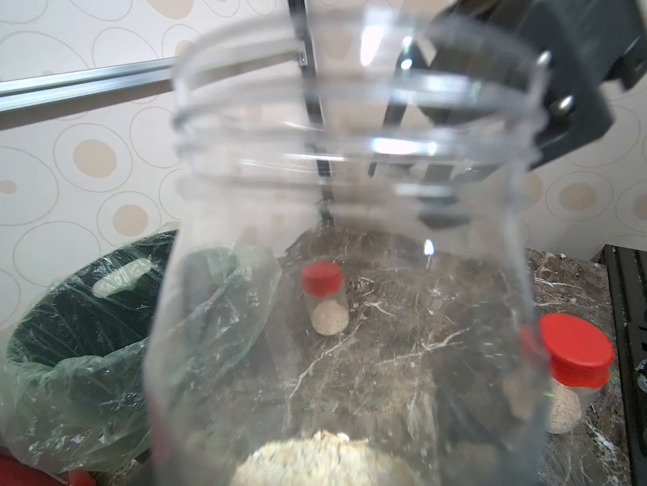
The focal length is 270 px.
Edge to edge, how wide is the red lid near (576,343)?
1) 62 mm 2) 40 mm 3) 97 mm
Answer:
1
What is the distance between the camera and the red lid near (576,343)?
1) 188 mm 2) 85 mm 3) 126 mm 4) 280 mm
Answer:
4
